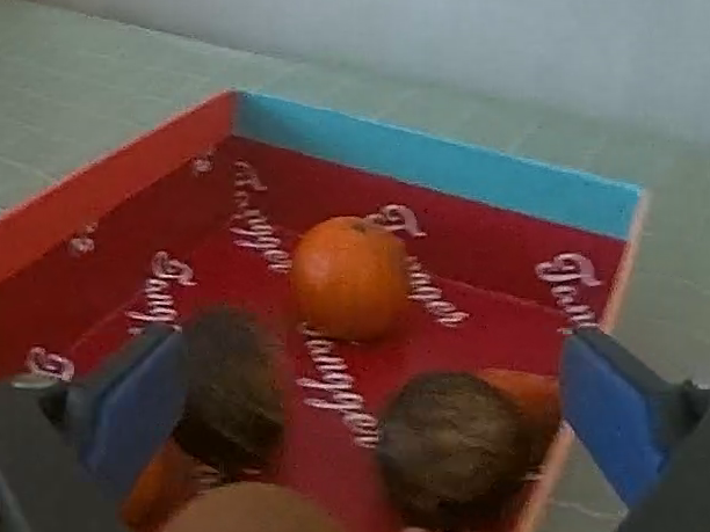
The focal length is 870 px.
(1) With x set to the round orange at pixel <347, 263>'s center column, would img[:, :x] contain the dark brownish fruit at pixel <456, 442>'s center?
Solution: No
(2) If you're looking at the dark brownish fruit at pixel <456, 442> in the image and want to look at the round orange at pixel <347, 263> next, which way do you shift your gaze, left or right?
Solution: Left
